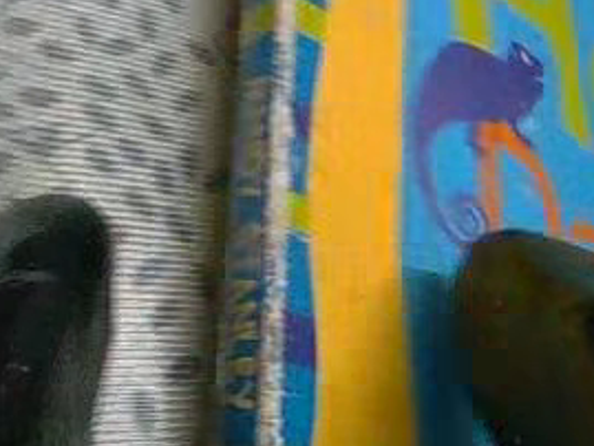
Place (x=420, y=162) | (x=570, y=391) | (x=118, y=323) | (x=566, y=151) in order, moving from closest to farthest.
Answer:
1. (x=570, y=391)
2. (x=118, y=323)
3. (x=420, y=162)
4. (x=566, y=151)

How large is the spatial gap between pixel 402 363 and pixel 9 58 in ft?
0.200

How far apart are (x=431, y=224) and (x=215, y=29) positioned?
0.130 feet

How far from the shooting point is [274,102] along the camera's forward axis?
11.4 centimetres

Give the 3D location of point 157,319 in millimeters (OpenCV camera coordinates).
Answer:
(-16, 11, 103)

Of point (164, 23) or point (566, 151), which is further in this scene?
point (566, 151)

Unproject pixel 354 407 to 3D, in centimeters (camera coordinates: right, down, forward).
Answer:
(0.6, 2.1, 10.1)

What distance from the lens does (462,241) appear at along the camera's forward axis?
0.406ft

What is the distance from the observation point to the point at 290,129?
113 mm

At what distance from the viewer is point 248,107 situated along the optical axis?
0.381 ft

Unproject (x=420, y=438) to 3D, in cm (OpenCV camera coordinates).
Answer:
(1.4, 2.5, 10.5)

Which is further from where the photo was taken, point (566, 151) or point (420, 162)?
point (566, 151)

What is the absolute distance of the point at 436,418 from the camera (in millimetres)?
108

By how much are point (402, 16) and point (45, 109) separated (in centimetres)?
5.5

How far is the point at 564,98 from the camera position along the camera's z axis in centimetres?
15.7

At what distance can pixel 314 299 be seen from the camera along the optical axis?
10.3 centimetres

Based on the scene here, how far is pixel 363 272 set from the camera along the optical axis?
0.358 ft

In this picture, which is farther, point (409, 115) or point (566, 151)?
point (566, 151)

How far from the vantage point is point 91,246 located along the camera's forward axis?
96mm

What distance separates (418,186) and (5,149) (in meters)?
0.054

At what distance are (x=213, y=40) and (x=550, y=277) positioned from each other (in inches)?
2.27

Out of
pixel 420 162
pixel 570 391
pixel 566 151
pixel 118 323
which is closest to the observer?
pixel 570 391

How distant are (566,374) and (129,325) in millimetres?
48
